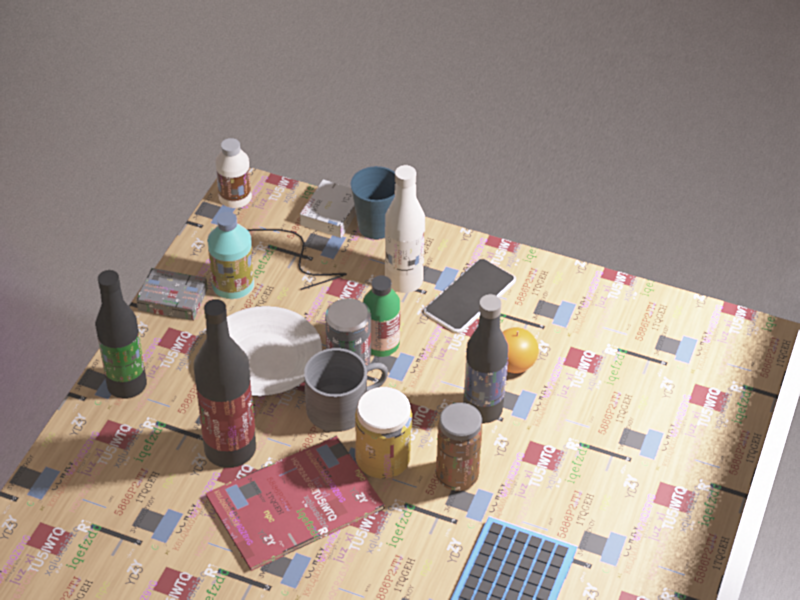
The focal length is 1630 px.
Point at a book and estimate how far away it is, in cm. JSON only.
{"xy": [294, 502], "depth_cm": 228.7}
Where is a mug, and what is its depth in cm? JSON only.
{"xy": [337, 387], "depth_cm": 243.6}
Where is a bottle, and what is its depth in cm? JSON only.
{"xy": [224, 393], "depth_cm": 221.4}
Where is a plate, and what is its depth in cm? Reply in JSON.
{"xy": [274, 346], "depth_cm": 248.9}
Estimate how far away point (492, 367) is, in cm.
230.4
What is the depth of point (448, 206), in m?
3.649
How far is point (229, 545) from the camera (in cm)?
224.9
